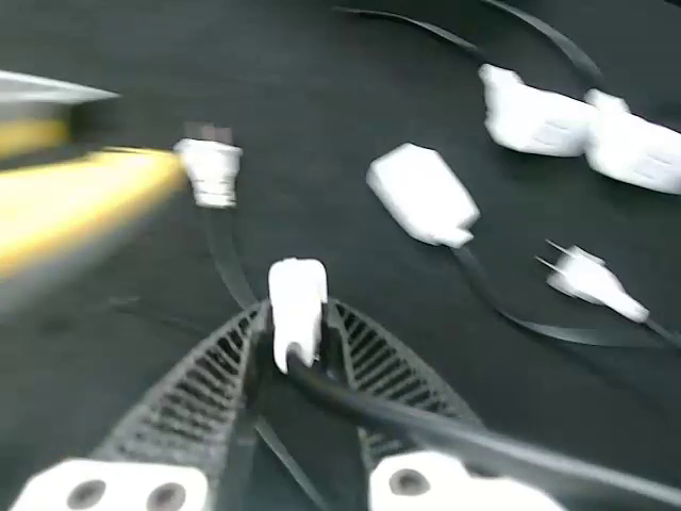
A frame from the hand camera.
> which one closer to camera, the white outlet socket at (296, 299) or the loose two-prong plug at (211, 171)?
The white outlet socket.
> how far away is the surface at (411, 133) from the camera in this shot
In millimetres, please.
Approximately 302 millimetres.
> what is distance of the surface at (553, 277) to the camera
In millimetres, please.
Approximately 264 millimetres.
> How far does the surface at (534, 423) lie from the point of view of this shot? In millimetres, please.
Approximately 233 millimetres.
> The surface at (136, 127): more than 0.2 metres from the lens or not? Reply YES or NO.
YES.
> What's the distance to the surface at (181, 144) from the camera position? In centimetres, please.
Approximately 29.8 centimetres.
